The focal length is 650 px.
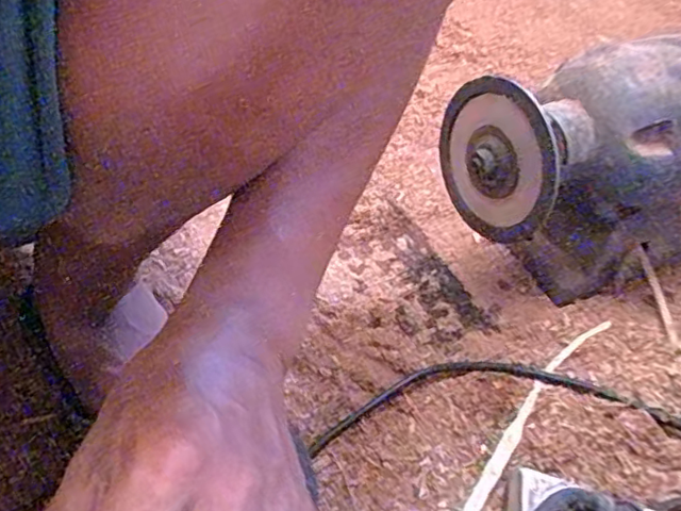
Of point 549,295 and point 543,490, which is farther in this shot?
point 549,295

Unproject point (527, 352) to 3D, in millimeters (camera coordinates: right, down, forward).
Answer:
(145, 76, 529)

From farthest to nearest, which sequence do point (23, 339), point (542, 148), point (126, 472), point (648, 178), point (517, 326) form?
point (517, 326) → point (648, 178) → point (542, 148) → point (23, 339) → point (126, 472)

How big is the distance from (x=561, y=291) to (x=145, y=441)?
0.479m

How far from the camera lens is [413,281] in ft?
1.902

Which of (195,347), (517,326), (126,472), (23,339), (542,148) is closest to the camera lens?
(126,472)

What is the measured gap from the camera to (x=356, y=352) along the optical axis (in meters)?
0.511

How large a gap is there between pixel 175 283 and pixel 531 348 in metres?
0.290

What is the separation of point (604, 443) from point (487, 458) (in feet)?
0.292

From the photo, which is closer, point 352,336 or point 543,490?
point 543,490

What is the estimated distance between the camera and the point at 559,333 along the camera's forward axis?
1.814 feet

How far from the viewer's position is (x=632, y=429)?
488 millimetres

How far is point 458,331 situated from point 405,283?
2.49 inches

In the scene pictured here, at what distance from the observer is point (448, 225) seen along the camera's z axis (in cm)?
64.5

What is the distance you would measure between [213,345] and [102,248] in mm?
154

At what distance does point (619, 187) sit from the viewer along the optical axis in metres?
0.522

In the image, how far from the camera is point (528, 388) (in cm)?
50.1

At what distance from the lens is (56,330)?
15.05 inches

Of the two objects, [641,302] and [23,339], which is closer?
[23,339]

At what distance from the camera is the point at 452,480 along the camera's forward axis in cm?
44.6

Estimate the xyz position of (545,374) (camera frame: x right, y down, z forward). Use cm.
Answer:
(15.3, 9.0, 51.2)

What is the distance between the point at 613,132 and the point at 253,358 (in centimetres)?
36.3

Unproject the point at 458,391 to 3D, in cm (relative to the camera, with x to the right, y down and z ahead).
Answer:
(8.6, 10.1, 49.6)
